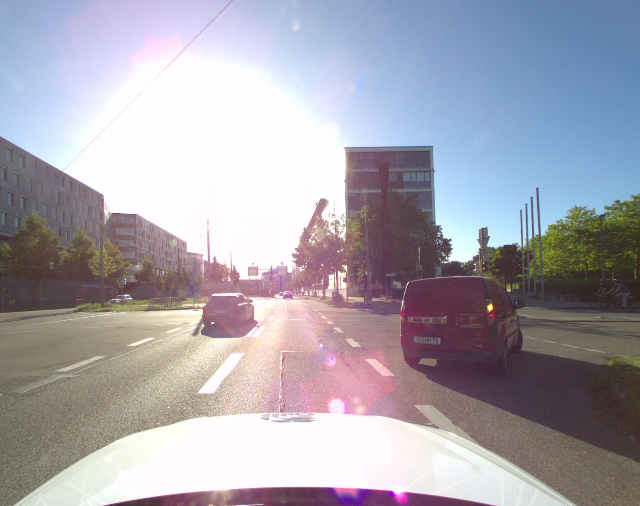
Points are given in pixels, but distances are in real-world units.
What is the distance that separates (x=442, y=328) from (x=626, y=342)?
7.90 meters

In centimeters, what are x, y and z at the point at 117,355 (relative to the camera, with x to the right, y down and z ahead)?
(-496, 245, 726)

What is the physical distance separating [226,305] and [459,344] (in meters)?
9.09

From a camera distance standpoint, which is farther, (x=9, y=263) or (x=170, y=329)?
(x=9, y=263)

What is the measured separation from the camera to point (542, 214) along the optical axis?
1284 inches

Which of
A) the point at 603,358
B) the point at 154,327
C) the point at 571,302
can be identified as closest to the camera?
the point at 603,358

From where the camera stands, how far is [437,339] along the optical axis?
19.4 feet

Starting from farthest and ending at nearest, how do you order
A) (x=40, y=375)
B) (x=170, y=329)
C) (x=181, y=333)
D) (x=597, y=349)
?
(x=170, y=329), (x=181, y=333), (x=597, y=349), (x=40, y=375)

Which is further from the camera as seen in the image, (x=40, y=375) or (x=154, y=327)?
(x=154, y=327)

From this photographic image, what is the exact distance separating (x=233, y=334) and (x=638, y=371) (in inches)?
381

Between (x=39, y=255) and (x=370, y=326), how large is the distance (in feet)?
161

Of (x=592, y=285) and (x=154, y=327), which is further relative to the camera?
(x=592, y=285)

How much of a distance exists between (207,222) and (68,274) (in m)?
36.4

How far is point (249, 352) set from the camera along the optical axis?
7.84 meters

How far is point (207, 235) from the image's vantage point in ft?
111

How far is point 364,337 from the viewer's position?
10.4m

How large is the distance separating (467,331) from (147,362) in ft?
20.8

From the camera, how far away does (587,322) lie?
14875 millimetres

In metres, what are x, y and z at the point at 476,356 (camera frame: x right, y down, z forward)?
(2.48, 1.68, 5.50)

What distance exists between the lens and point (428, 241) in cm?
4711

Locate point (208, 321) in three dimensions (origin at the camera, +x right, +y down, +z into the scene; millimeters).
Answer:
(-4478, 2658, 12380)

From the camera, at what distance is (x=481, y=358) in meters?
5.50

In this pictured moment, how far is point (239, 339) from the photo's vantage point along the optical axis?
972 cm
